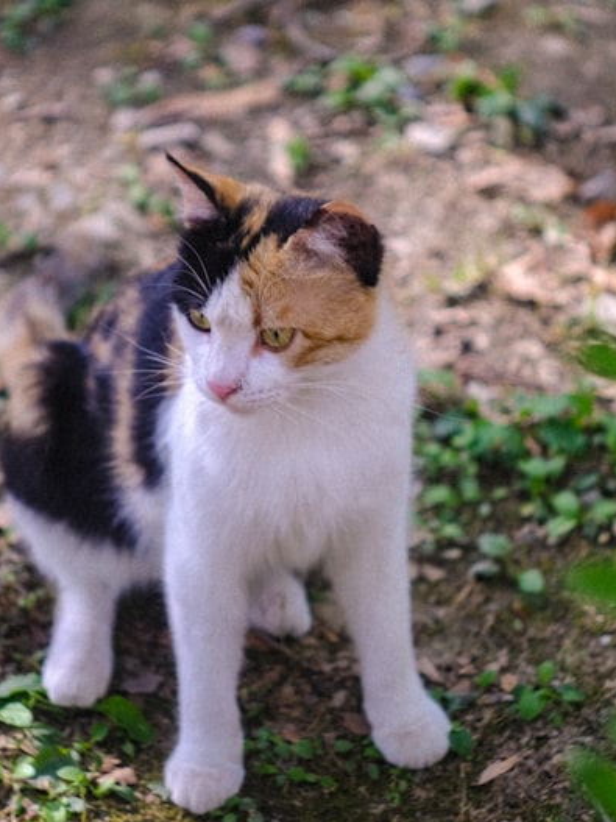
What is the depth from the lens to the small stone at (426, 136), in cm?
469.5
